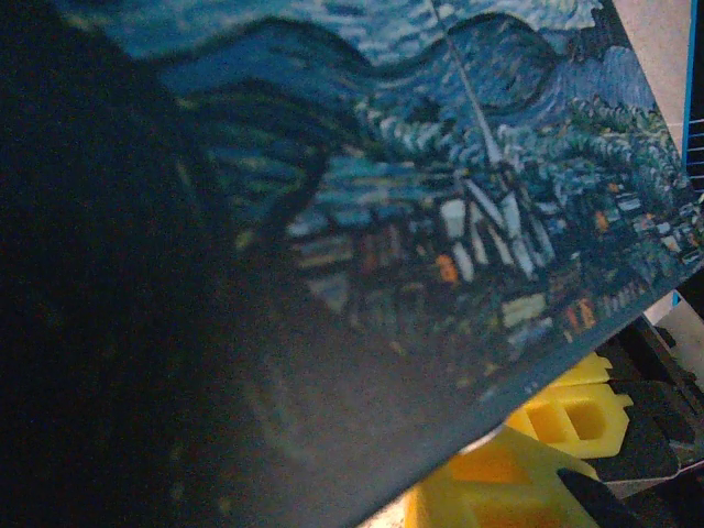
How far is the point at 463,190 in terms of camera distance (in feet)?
0.205

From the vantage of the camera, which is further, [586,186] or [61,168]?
[586,186]

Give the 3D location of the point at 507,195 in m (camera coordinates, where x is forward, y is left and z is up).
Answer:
(0.066, -0.024, 0.011)

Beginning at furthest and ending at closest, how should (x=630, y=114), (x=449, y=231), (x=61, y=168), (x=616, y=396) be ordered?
1. (x=616, y=396)
2. (x=630, y=114)
3. (x=449, y=231)
4. (x=61, y=168)

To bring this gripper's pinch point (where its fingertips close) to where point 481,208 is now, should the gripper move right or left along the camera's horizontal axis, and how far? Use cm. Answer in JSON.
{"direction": "right", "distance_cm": 1.8}

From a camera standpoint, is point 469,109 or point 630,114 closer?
point 469,109

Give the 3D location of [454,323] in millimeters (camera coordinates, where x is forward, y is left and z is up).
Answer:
(58, -14, -8)

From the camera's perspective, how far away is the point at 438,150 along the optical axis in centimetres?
6.1

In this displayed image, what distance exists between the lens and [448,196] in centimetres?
6.1

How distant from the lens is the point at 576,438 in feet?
0.354

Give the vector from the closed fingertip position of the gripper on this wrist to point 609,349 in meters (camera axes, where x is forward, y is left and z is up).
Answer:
(0.036, -0.077, 0.008)

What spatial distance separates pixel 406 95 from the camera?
0.197 ft

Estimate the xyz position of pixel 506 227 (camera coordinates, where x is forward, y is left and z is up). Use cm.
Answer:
(6.5, -2.4, 0.6)

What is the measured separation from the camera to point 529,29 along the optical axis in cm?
7.6

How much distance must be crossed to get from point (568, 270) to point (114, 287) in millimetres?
66

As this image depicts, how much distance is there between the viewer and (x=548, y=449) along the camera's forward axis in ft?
0.222

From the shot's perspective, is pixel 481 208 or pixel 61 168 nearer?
pixel 61 168

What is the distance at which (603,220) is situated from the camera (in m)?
0.077

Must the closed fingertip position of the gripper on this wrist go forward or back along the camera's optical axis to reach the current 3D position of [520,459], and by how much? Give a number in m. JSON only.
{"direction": "back", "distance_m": 0.028}

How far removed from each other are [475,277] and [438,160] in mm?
18

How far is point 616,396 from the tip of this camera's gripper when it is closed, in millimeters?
75

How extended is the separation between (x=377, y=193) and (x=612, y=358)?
10.9 cm

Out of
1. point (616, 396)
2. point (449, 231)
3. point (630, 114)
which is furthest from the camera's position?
point (616, 396)

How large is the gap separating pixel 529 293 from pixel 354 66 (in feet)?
0.137

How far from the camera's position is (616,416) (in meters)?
0.111

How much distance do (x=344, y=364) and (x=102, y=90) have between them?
3.8cm

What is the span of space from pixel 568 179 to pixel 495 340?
0.034 m
